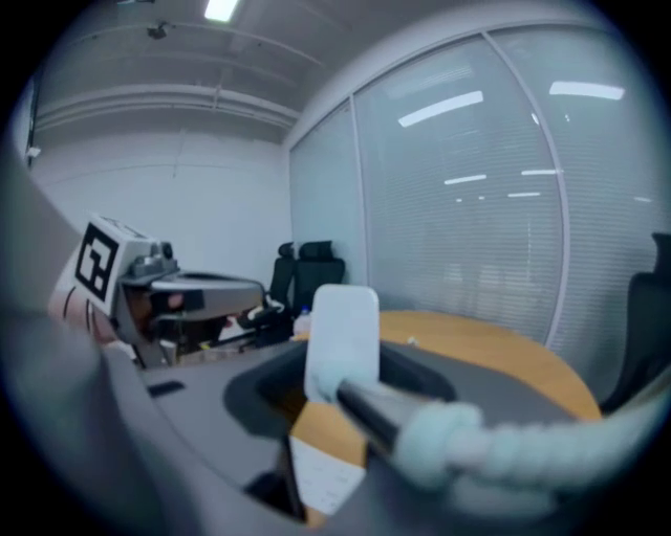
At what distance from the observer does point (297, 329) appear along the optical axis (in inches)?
43.61

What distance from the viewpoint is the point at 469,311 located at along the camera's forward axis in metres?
0.623

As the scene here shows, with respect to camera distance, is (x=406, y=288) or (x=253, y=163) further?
(x=253, y=163)

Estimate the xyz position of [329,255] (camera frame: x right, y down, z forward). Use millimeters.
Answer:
(-75, -60, 1229)

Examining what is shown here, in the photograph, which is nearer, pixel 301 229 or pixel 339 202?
pixel 339 202

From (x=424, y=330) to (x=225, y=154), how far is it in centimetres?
247.4

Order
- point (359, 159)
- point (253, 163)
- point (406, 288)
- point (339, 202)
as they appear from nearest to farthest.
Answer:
point (406, 288) < point (359, 159) < point (339, 202) < point (253, 163)

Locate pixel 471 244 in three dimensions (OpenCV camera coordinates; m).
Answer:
(0.605, -0.088, 0.597)

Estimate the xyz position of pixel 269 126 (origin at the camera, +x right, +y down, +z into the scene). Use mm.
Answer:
(-982, -1951, 1705)

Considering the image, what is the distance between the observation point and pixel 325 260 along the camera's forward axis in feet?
4.182

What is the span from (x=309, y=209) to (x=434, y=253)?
1194 mm

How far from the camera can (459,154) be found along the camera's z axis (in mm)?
551

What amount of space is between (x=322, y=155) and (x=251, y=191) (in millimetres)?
996

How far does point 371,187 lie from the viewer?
96.7 centimetres

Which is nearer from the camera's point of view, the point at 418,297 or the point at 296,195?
the point at 418,297

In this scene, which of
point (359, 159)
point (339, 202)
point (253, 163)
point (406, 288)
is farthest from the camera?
point (253, 163)

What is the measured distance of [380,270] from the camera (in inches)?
39.71

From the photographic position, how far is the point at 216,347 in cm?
146.4

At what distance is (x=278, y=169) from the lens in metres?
1.846

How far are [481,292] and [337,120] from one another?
5.273ft

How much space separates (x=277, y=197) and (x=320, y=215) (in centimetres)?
88.2

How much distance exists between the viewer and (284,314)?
5.160 ft

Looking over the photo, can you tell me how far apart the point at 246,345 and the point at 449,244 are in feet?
7.026
